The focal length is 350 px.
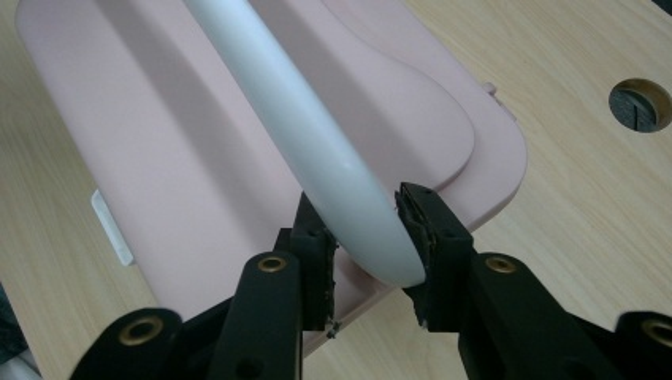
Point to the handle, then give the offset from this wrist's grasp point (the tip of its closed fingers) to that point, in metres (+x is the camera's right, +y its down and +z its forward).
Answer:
(301, 119), offset (-0.015, -0.020, -0.046)

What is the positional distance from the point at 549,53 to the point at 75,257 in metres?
0.447

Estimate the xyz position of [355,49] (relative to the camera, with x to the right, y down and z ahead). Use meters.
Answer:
(0.009, -0.059, 0.146)

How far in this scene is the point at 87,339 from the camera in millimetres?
271

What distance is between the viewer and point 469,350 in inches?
2.75

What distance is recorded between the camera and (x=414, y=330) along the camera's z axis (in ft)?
0.835

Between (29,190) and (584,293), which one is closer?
(584,293)

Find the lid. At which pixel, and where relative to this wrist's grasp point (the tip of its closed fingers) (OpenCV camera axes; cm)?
[159,159], offset (-7.2, -1.7, 1.1)

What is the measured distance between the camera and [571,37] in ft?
1.004

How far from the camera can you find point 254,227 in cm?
10.6

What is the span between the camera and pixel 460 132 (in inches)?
4.70

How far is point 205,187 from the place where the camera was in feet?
0.378

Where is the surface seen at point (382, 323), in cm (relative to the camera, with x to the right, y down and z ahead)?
(3.5, 10.1, 25.7)

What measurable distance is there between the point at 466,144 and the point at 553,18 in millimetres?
287

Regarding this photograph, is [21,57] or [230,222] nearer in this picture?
[230,222]

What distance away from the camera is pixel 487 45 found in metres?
0.309

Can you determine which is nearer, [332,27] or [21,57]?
[332,27]

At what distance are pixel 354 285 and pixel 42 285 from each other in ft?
1.038

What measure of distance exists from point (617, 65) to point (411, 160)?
297mm
